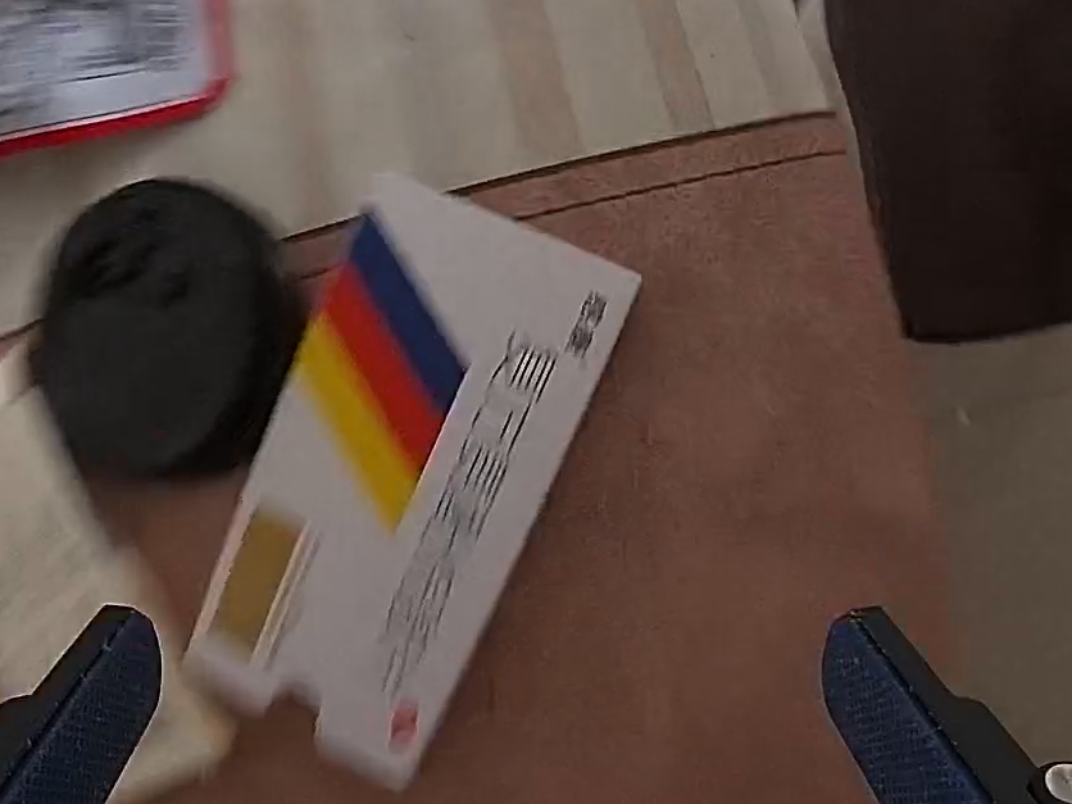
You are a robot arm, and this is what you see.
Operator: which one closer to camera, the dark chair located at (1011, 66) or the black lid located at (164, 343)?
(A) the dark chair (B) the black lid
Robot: (B) the black lid
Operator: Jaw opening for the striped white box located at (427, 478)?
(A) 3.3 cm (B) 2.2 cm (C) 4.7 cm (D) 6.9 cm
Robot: (D) 6.9 cm
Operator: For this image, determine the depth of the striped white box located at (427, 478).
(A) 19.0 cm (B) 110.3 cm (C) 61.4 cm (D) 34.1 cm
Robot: (A) 19.0 cm
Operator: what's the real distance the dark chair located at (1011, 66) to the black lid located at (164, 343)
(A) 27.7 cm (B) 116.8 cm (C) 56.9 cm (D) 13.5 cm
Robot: (C) 56.9 cm
